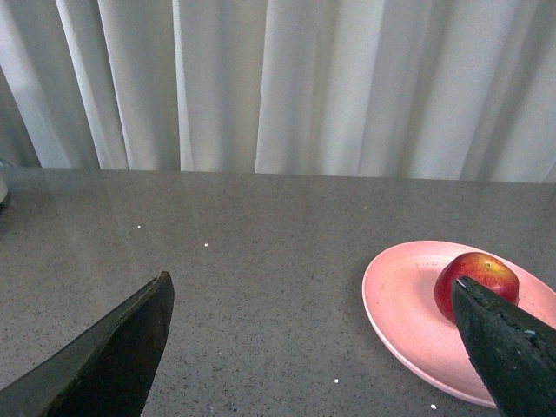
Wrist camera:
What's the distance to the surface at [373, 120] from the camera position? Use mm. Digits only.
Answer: 649
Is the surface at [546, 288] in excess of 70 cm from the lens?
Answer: No.
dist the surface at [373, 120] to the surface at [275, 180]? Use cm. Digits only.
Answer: 21.8
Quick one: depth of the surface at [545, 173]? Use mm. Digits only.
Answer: 696
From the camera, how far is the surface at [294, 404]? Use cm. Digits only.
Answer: 31.1
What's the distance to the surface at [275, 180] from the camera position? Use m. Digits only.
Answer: 0.700
